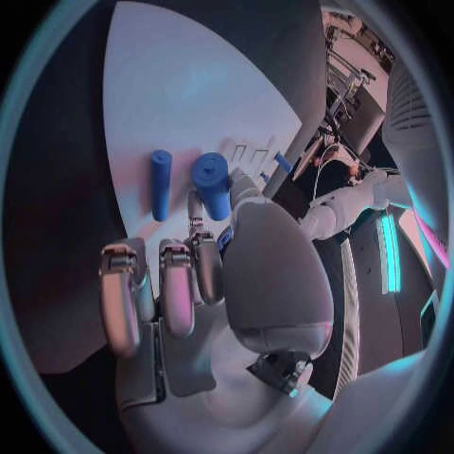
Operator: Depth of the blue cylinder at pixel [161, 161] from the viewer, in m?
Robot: About 0.072 m
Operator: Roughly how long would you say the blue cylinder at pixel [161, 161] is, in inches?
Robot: About 1.9 in
